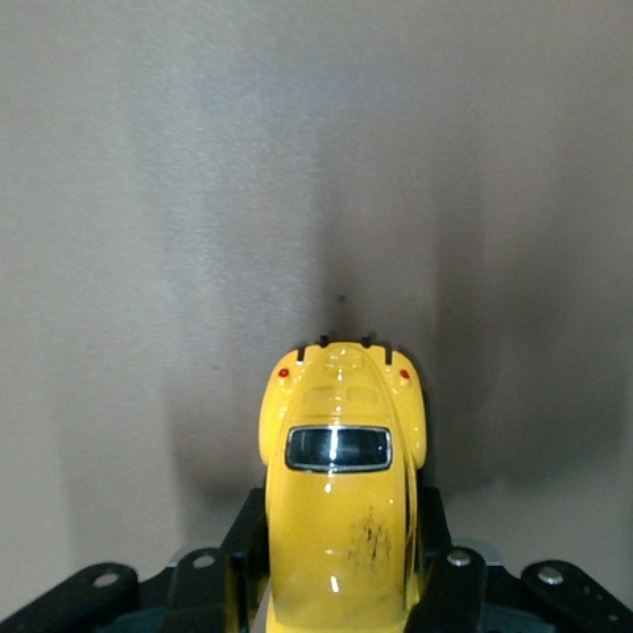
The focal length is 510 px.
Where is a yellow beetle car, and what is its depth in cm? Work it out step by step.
Pixel: (340, 429)
Endpoints: (265, 486), (416, 486)
Apparent span = 416 - 265 = 151 px
Physical span: about 3.8 cm
Distance = focal length * physical span / apparent span = 510 * 3.8 / 151 = 12.8 cm
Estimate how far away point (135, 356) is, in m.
0.15
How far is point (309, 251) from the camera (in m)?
0.15
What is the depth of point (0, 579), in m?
0.16
